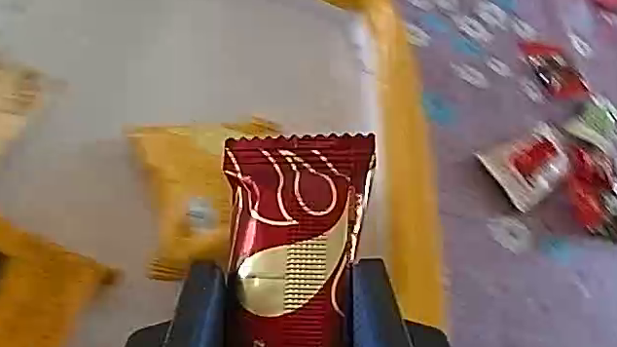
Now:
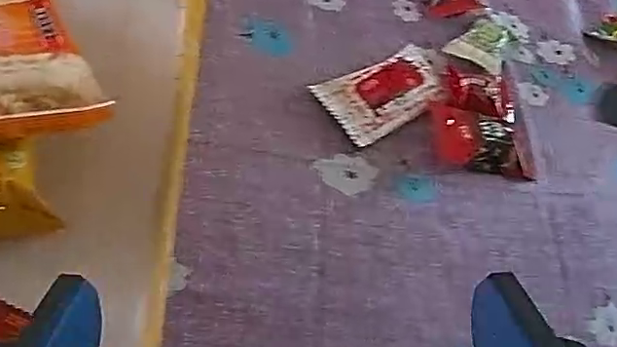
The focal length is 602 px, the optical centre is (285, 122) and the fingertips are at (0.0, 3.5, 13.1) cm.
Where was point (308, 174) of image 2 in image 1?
[484, 233]
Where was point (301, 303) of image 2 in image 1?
[491, 343]
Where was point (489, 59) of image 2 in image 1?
[603, 141]
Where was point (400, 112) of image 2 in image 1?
[545, 184]
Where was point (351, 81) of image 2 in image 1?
[507, 153]
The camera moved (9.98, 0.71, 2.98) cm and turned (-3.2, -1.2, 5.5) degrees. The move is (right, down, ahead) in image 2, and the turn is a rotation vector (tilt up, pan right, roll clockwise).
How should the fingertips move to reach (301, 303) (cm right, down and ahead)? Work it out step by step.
In image 1: (491, 343)
Lens distortion: too large to triangulate
Depth ≈ 21.8 cm
Right of the camera ≈ 0.6 cm
Down from the camera ≈ 6.8 cm
From the fingertips = (right, down, depth) - fingertips = (0.6, 6.8, 21.8) - (0.0, 3.5, 13.1) = (0.6, 3.3, 8.7) cm
Between the fingers? no
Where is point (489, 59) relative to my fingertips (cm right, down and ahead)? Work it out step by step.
In image 1: (603, 141)
Lens distortion: too large to triangulate
Depth ≈ 31.4 cm
Right of the camera ≈ 11.2 cm
Down from the camera ≈ -3.4 cm
From the fingertips = (right, down, depth) - fingertips = (11.2, -3.4, 31.4) - (0.0, 3.5, 13.1) = (11.2, -6.9, 18.3) cm
Between the fingers? no
